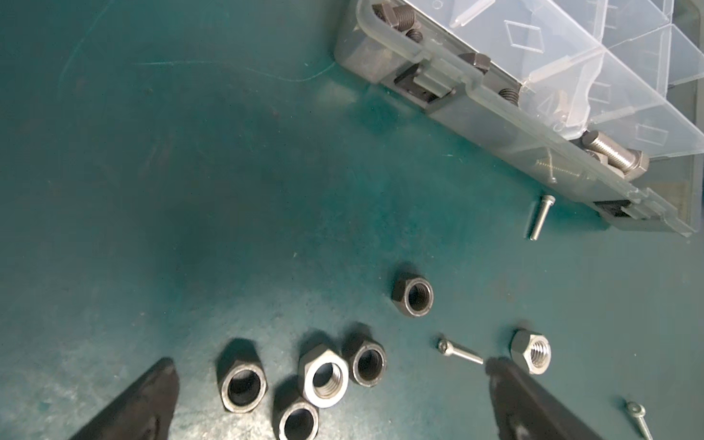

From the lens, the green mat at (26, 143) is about 4.9in away.
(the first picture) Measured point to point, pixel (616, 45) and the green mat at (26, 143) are 15.2in apart.
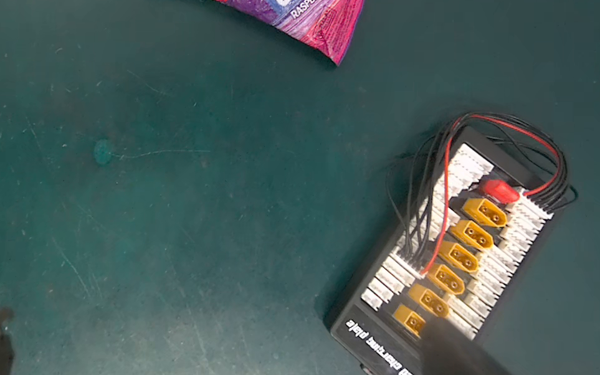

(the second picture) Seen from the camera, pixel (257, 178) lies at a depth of 10.5in.
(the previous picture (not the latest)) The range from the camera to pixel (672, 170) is 10.9in.
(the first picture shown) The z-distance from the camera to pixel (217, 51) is 6.2in.
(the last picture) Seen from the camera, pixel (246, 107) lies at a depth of 10.5in.
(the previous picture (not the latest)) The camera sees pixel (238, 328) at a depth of 6.2in.
